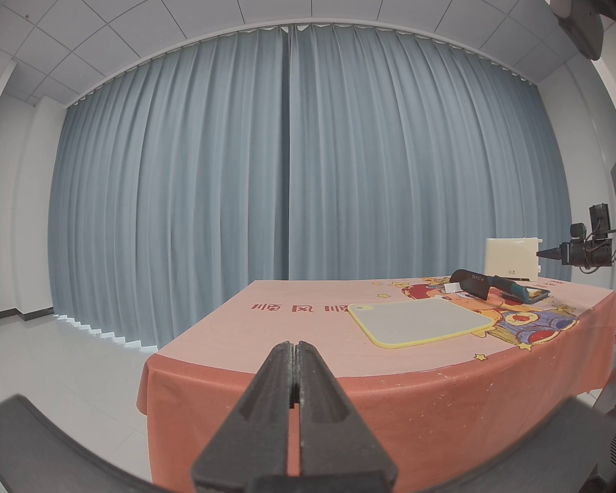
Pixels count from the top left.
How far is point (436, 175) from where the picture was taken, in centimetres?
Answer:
122.5 centimetres
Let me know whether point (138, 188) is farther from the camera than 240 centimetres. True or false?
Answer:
False
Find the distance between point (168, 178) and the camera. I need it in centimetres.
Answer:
124.3 centimetres
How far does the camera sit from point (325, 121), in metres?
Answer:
1.224 metres
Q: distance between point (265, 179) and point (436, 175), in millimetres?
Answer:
1164 millimetres
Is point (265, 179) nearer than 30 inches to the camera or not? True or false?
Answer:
False
